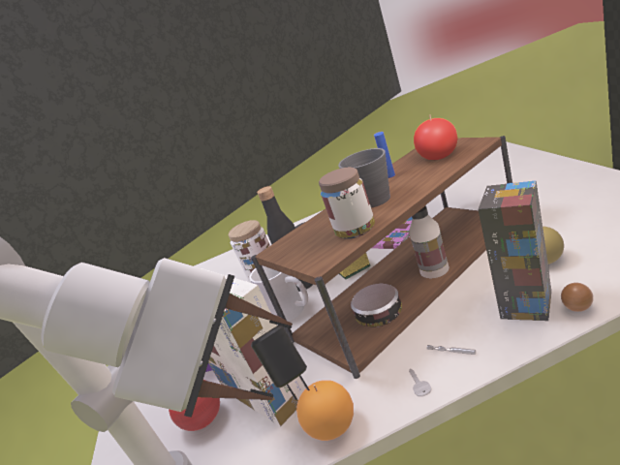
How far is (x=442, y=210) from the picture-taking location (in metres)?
1.06

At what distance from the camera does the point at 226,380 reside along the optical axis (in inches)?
29.37

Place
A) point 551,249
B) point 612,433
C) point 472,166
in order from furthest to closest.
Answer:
point 612,433
point 472,166
point 551,249

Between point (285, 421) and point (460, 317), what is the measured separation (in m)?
0.32

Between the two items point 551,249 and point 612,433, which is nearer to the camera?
point 551,249

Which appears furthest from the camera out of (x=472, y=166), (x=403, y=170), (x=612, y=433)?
(x=612, y=433)

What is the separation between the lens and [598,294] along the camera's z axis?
0.69 m

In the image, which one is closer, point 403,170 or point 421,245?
point 421,245

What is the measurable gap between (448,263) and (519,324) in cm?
19.2

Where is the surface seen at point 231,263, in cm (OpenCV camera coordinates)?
(-20.9, 8.4, 123.9)

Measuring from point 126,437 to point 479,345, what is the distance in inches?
19.56

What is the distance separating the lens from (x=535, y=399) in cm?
130.9

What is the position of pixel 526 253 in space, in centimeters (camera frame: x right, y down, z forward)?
(30.3, 2.9, 63.4)

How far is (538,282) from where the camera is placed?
0.65 metres

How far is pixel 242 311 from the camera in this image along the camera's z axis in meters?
0.39

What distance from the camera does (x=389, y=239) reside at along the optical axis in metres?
1.04

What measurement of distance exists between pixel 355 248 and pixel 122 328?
39.8 cm

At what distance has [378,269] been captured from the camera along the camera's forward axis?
0.94 metres

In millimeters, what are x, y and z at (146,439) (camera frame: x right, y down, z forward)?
(-207, 263, 597)

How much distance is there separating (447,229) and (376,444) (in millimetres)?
518

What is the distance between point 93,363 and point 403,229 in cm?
70.8

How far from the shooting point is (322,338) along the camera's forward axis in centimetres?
80.2
